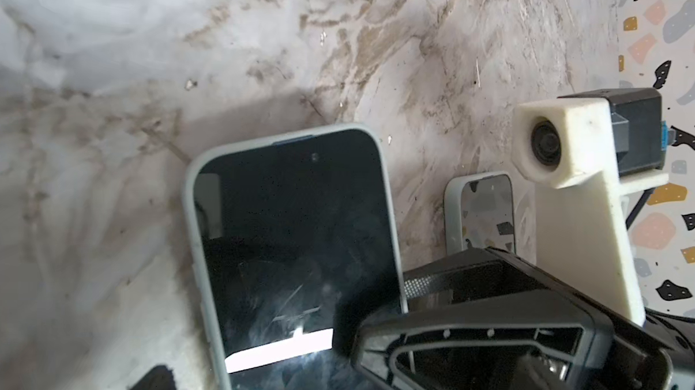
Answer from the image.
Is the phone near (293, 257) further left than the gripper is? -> yes
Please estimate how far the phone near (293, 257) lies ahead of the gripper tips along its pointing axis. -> It's 42 mm.
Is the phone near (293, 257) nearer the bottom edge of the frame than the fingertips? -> No.
